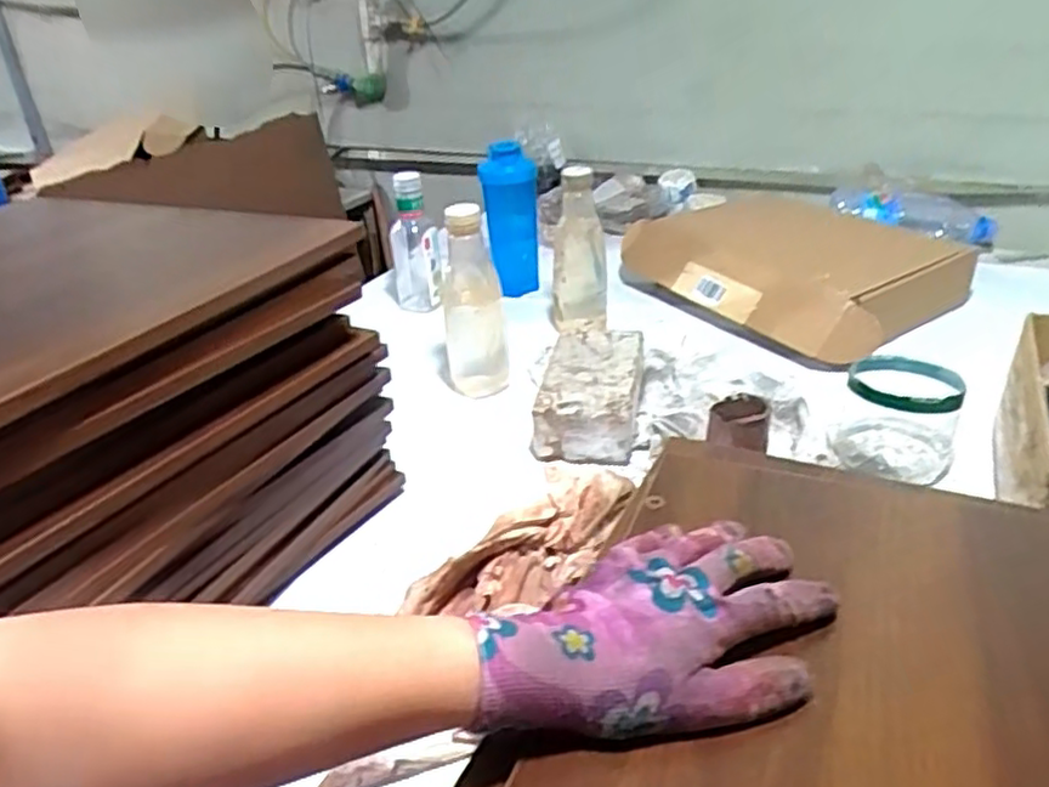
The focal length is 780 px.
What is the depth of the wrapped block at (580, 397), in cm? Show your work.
Edge pixels: (592, 331), (592, 463)
Physical size ≈ 15.1 cm
Size in pixels = 463 − 331 = 132 px
Depth = focal length × physical size ÷ size in pixels = 780 × 15.1 ÷ 132 = 89.2 cm
